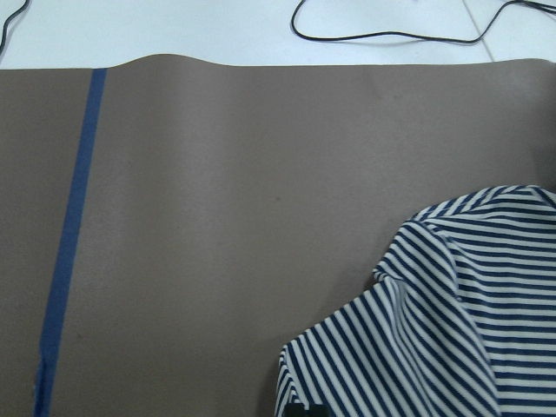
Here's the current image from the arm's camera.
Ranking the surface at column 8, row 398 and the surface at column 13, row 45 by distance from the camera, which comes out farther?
The surface at column 13, row 45
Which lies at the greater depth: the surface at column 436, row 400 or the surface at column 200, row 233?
The surface at column 200, row 233
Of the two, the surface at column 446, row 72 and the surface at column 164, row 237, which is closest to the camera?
The surface at column 164, row 237
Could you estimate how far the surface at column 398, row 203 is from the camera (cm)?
25.7 centimetres
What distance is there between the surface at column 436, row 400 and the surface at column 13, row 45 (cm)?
52.7 centimetres
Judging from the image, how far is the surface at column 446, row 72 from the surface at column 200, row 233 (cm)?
23.1 centimetres
